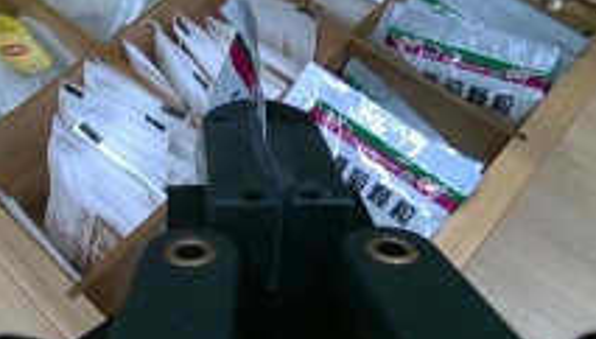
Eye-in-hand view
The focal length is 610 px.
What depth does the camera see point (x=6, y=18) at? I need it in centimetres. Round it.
Around 24 cm.
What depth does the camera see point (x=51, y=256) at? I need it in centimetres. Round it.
Around 18 cm.
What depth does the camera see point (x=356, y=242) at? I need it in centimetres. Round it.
Around 7 cm.
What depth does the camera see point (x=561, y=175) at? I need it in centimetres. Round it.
Around 30 cm.
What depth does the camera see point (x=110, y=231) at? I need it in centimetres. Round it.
Around 20 cm.
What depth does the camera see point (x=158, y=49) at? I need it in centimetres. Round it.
Around 24 cm.
